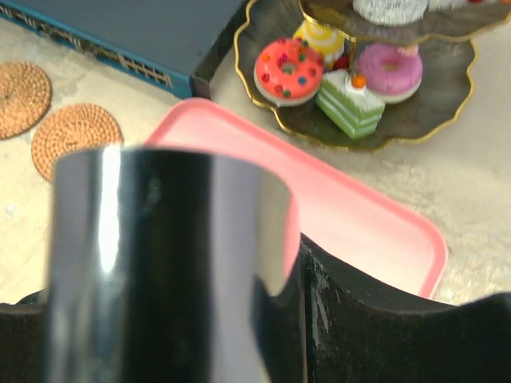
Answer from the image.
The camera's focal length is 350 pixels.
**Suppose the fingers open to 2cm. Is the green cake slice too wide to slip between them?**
yes

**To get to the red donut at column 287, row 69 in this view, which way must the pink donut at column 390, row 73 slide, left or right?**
left

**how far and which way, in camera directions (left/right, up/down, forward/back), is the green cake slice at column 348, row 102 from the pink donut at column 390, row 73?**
left 5.0cm, down 3.6cm, back 2.2cm

